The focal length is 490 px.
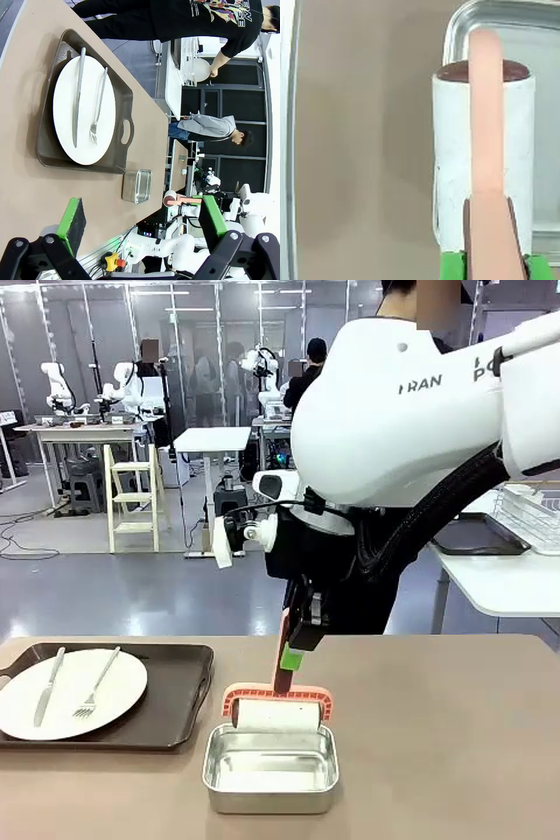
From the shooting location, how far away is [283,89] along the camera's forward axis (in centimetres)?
54.1

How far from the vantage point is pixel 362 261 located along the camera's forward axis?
1.327ft

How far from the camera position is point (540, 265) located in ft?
0.455

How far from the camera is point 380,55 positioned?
1.247ft

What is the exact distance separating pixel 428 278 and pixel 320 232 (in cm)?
9.8

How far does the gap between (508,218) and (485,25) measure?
0.237 metres

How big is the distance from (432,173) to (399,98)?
0.210 feet

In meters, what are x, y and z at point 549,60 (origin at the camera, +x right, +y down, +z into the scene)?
(0.097, -0.061, 0.364)

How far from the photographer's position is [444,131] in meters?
0.191

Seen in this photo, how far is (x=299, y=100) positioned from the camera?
1.282ft

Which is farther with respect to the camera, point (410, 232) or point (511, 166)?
point (410, 232)

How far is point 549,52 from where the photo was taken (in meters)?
0.364

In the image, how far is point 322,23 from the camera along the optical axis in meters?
0.381

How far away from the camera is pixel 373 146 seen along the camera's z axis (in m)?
0.390

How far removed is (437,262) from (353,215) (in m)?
0.080

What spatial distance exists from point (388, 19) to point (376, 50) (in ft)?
0.082

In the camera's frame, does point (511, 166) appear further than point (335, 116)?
No

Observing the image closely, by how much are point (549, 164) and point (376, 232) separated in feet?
0.493

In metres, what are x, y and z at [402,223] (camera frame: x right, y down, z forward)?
(-0.015, 0.067, 0.396)

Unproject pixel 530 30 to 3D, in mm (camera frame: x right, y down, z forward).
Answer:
(82, -84, 363)
